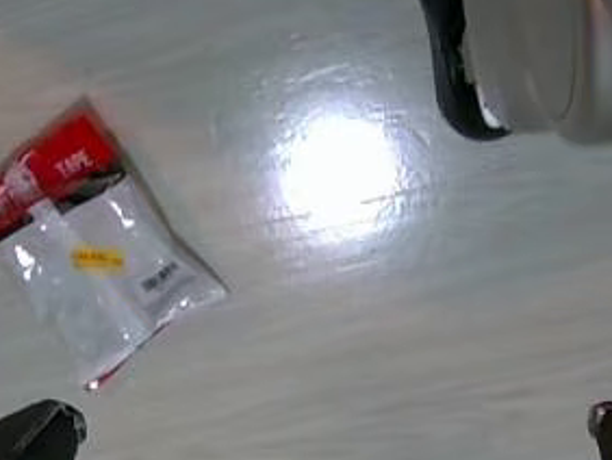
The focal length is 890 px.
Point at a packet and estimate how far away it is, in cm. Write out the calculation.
Location: (83, 239)
Opposite edges: (13, 150), (153, 336)
Size in the image = √((153 − 13)² + (336 − 150)²) = 233 px
Real size ≈ 15.9 cm
Distance from the camera = focal length × real size ÷ size in the image = 890 × 15.9 ÷ 233 = 60.7 cm
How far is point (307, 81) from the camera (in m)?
0.553
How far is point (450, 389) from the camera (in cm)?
65.3
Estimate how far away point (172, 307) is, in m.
0.633
